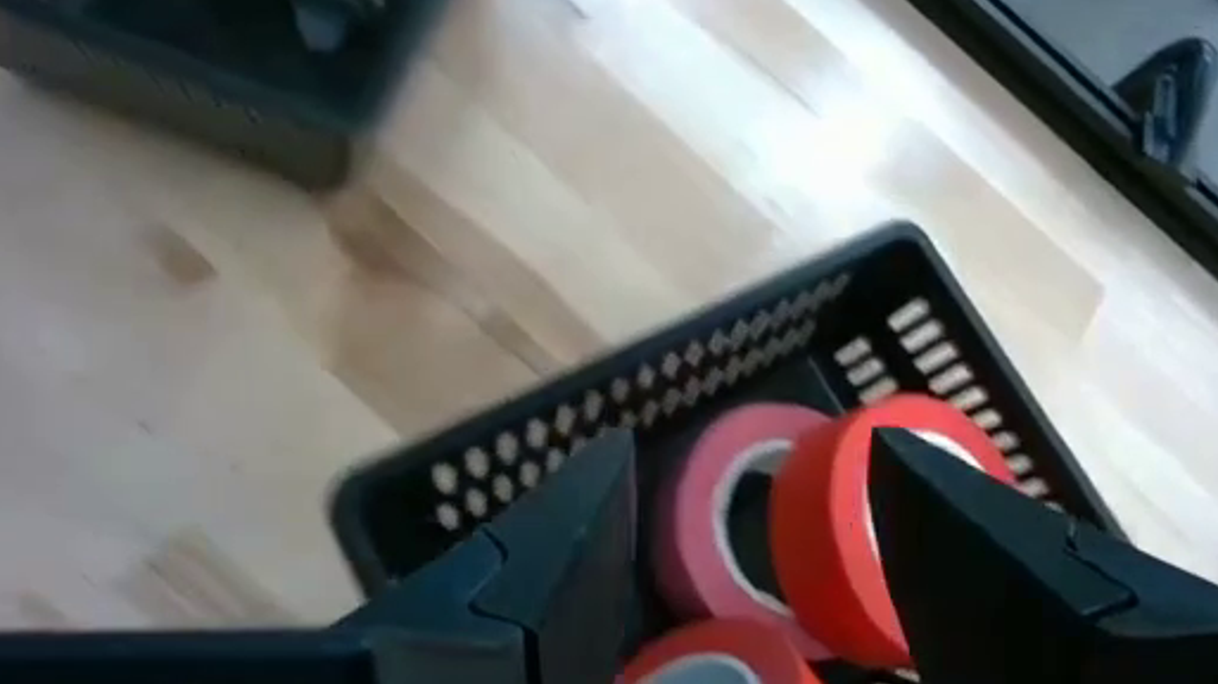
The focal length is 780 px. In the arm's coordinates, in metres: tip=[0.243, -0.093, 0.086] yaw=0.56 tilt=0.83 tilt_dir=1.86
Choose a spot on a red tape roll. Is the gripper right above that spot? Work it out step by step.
Red tape roll: pixel (825, 545)
Spot straight below the gripper: (624, 572)
Gap right in the picture ≈ 0.034 m
Gap up in the picture ≈ 0.001 m
Picture right, in the arm's axes = (cos(yaw), sin(yaw)) = (cos(0.56), sin(0.56)) = (0.847, 0.531)
Picture up, in the arm's axes = (-sin(yaw), cos(yaw)) = (-0.531, 0.847)
Move = gap right × picture right + gap up × picture up = 0.034 × (0.847, 0.531) + 0.001 × (-0.531, 0.847) = (0.028, 0.019) m
Target = tip + move = (0.243, -0.093) + (0.028, 0.019) = (0.271, -0.074) m
Length of the move = √(0.028² + 0.019²) = 0.034 m
Lined up (within 0.02 m)? 0.034 ≥ 0.02, so no
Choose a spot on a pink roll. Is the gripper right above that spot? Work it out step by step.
Pink roll: pixel (744, 445)
Spot straight below the gripper: (624, 572)
Gap right in the picture ≈ 0.024 m
Gap up in the picture ≈ 0.029 m
Picture right, in the arm's axes = (cos(yaw), sin(yaw)) = (cos(0.56), sin(0.56)) = (0.847, 0.531)
Picture up, in the arm's axes = (-sin(yaw), cos(yaw)) = (-0.531, 0.847)
Move = gap right × picture right + gap up × picture up = 0.024 × (0.847, 0.531) + 0.029 × (-0.531, 0.847) = (0.005, 0.037) m
Target = tip + move = (0.243, -0.093) + (0.005, 0.037) = (0.248, -0.056) m
Length of the move = √(0.005² + 0.037²) = 0.037 m
Lined up (within 0.02 m)? 0.037 ≥ 0.02, so no
